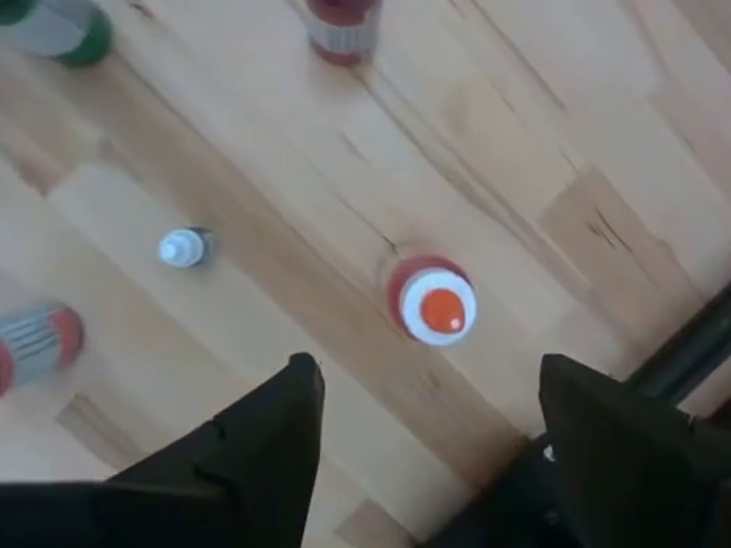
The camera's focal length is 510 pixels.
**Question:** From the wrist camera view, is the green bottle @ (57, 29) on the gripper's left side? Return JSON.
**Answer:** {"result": true}

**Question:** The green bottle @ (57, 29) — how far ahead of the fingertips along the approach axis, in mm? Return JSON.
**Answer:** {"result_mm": 136}

